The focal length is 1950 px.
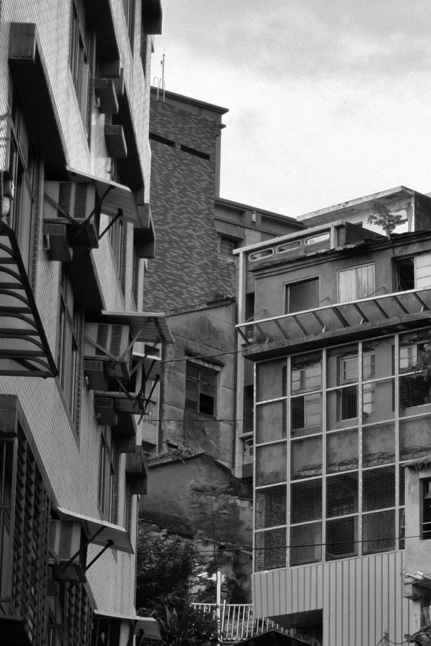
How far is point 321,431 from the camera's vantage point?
57.3m

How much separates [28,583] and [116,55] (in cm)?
1143

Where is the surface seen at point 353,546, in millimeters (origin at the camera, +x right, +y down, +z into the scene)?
(3878, 6265, 54825)

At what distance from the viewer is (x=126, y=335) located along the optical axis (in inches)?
1041

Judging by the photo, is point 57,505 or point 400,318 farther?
point 400,318

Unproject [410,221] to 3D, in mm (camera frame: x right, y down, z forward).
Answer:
(6346, -3327, 63568)

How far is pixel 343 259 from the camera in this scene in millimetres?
61054

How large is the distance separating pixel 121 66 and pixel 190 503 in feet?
117

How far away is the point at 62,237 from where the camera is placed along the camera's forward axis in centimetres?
2190

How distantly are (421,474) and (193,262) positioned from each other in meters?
16.0

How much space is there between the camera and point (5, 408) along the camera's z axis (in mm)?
15999

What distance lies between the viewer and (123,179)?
96.0 feet

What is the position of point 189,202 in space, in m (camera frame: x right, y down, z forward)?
(-0.87, -4.10, 66.79)

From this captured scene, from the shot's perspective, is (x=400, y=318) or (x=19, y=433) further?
(x=400, y=318)

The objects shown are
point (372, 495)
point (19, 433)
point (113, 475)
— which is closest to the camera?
point (19, 433)

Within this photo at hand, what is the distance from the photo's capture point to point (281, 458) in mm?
58124

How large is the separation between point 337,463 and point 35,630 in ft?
132

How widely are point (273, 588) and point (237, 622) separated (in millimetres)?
2729

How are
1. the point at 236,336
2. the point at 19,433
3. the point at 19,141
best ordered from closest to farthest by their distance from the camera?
the point at 19,433 < the point at 19,141 < the point at 236,336

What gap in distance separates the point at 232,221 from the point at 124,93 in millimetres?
43844

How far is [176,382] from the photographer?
65201 mm

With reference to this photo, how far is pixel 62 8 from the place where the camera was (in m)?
22.4

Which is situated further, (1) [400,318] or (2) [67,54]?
(1) [400,318]
